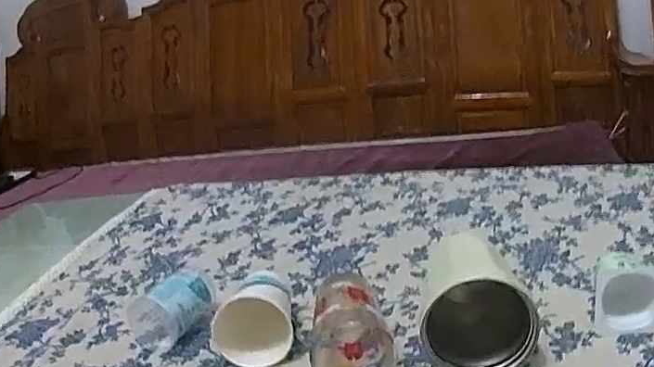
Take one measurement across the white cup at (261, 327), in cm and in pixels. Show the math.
Physical span ≈ 7.2 cm
Edges: (229, 296), (289, 354)
Span in the image = √((289 − 229)² + (354 − 296)²) = 83 px
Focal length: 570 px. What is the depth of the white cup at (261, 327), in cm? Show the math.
Distance = focal length × physical span ÷ span in the image = 570 × 7.2 ÷ 83 = 49.4 cm
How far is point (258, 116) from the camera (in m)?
1.601
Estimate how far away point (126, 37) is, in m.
1.641
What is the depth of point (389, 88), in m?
1.507
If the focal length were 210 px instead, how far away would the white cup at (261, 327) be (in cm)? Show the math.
Distance = focal length × physical span ÷ span in the image = 210 × 7.2 ÷ 83 = 18.2 cm
